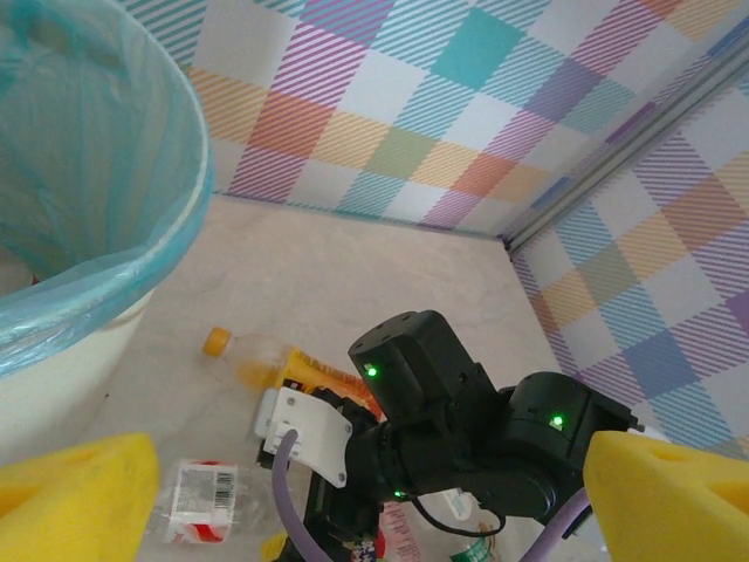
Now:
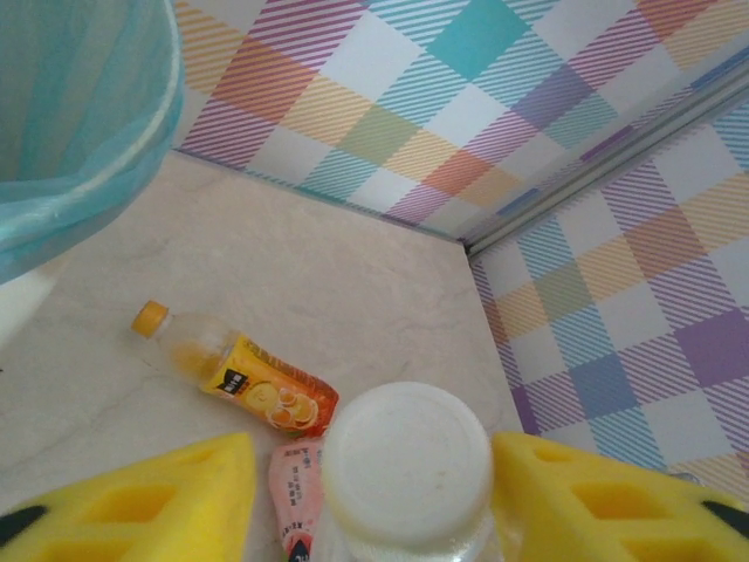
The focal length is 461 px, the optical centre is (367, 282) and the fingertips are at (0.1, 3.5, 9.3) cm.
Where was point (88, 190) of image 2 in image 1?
[155, 252]
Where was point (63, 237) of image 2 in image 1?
[144, 285]
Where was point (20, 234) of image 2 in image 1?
[116, 288]
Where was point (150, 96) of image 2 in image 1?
[189, 176]
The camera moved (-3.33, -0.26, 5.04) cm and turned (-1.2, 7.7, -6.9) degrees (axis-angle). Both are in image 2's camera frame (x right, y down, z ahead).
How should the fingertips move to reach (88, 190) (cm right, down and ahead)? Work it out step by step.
Same point in image 1: (155, 252)
Lens distortion: small, but the parallax is too slight for a reliable depth
Depth ≈ 12.9 cm
Right of the camera = (x − centre x) × depth ÷ focal length = (88 − 367) × 12.9 ÷ 461 = -7.8 cm
Down from the camera = (y − centre y) × depth ÷ focal length = (190 − 282) × 12.9 ÷ 461 = -2.6 cm
Offset = (right, down, depth) − fingertips = (-7.8, -2.6, 12.9) − (0.1, 3.5, 9.3) = (-7.9, -6.1, 3.6) cm
Would the fingertips close on that exact spot? no
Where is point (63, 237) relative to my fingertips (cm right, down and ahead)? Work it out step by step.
Same point in image 1: (144, 285)
Lens distortion: small
Corrected for the turn = (144, 285) rotated by (1.2, -7.7, 6.9) degrees = (64, 242)
Disparity in y = 242 − 237 = 5 px, too small to triangulate
Depth ≈ 12.8 cm
Right of the camera ≈ -8.6 cm
Down from the camera ≈ -1.3 cm
Offset = (right, down, depth) − fingertips = (-8.6, -1.3, 12.8) − (0.1, 3.5, 9.3) = (-8.7, -4.8, 3.5) cm
Would the fingertips close on that exact spot? no
